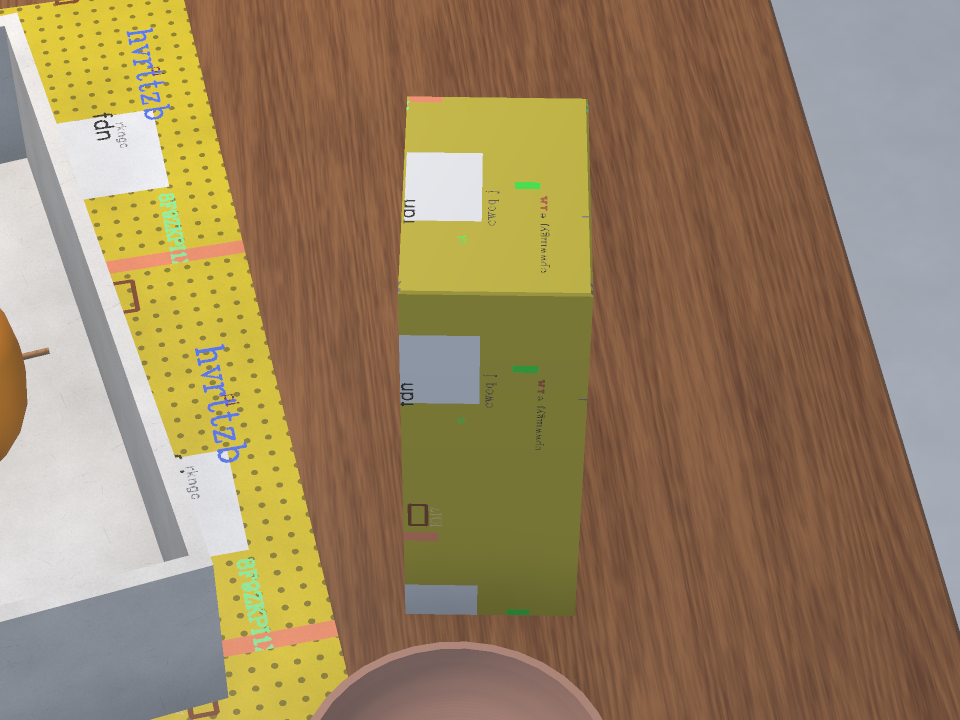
- how far is it the box near (x=494, y=352) to the spot at (x=63, y=266)
(Unit: millimeters) Format: JSON
- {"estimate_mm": 280}
- How far does the box near (x=494, y=352) lie from the point of view of this shot? (Unit: millimeters) Format: JSON
- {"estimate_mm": 796}
- Quick one: depth of the spot at (x=63, y=266)? (Unit: millimeters) Format: JSON
- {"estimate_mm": 1013}
